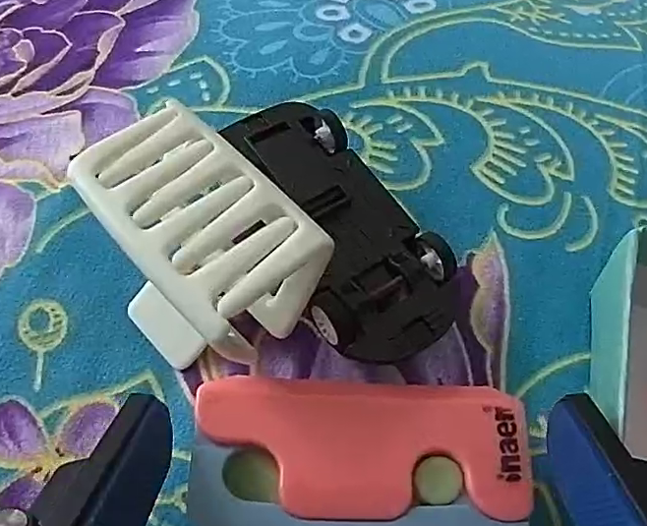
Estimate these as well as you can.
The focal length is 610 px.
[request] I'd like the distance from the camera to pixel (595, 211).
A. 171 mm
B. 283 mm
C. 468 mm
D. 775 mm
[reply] A
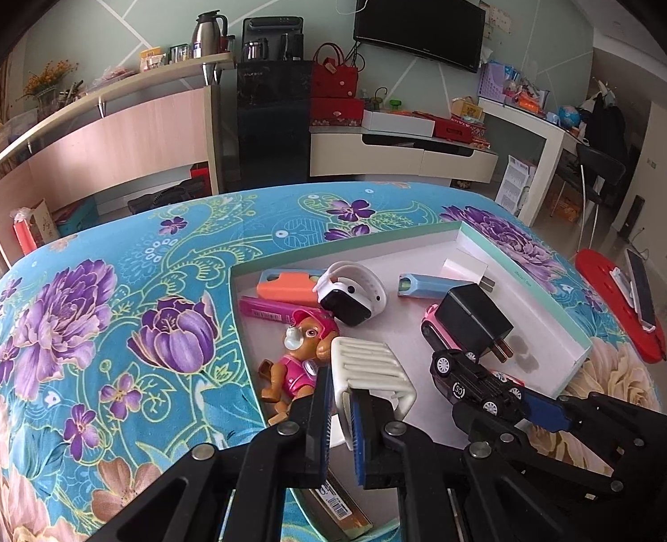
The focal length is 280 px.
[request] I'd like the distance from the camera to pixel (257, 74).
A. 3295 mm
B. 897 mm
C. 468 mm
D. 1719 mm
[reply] B
